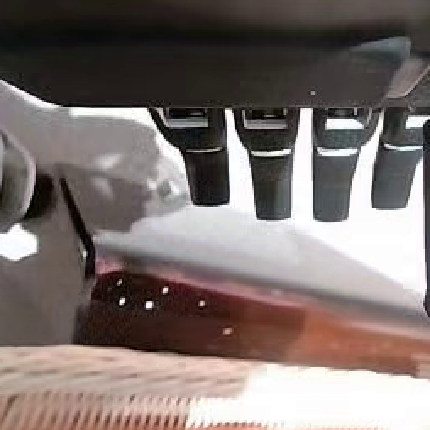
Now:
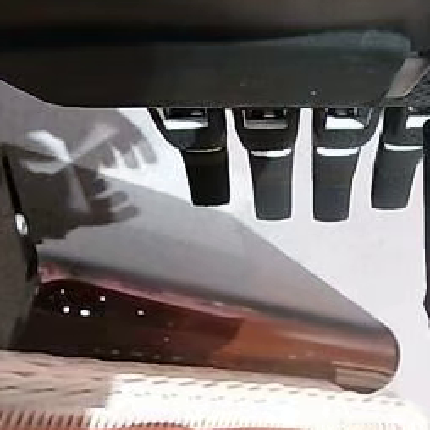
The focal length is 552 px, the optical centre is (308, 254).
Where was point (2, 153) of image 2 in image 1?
[58, 172]
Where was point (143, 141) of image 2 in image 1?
hidden
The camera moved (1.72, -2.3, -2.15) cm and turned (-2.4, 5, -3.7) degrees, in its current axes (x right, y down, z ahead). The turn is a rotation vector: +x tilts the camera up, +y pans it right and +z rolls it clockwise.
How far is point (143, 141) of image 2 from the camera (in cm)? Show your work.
Match in image 1: hidden, so can't triangulate
Estimated depth ≈ 66.0 cm
